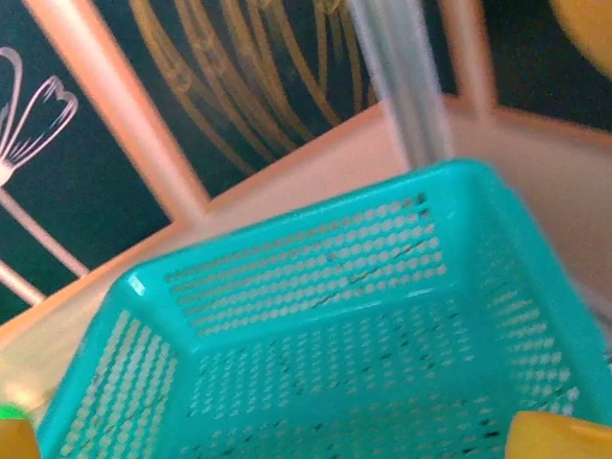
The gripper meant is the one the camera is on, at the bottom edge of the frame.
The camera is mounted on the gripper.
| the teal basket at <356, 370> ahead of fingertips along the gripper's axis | 24.2 centimetres |
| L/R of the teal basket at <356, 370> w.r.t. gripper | right |
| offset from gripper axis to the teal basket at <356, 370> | right: 7.6 centimetres and down: 17.7 centimetres |
